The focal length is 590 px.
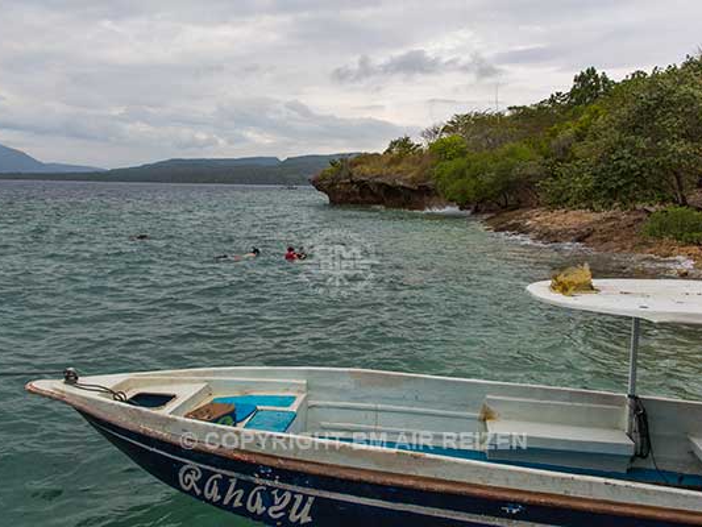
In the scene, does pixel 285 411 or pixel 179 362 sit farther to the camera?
pixel 179 362

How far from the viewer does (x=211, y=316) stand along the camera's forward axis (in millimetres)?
16412

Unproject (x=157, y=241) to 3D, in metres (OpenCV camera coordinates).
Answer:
(-11.81, -1.32, 35.73)

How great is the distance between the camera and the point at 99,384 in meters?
6.80

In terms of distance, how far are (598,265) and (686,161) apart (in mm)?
6885

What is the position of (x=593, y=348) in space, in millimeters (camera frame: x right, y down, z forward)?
(5597, 1965, 13793)

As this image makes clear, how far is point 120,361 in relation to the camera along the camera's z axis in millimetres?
12140

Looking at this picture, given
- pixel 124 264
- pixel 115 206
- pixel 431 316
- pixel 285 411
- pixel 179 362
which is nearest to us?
pixel 285 411

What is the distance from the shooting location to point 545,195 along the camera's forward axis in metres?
44.0

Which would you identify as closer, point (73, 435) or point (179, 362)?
point (73, 435)

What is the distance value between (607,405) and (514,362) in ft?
17.7

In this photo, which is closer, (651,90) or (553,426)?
(553,426)

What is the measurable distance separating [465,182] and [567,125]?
43.7 feet

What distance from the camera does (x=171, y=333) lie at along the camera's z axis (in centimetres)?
1443

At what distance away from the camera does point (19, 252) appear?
2822cm

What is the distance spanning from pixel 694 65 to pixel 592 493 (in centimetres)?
4028

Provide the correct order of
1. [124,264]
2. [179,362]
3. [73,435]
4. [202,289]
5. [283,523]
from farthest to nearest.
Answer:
[124,264] > [202,289] > [179,362] > [73,435] > [283,523]

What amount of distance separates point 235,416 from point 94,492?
7.30 ft

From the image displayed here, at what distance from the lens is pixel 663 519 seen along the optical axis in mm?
4902

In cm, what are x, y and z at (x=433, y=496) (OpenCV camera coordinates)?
(73, 205, 522)

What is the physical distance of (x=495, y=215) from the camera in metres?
55.2

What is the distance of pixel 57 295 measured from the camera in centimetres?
1838

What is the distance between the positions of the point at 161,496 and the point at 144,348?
6.31 metres
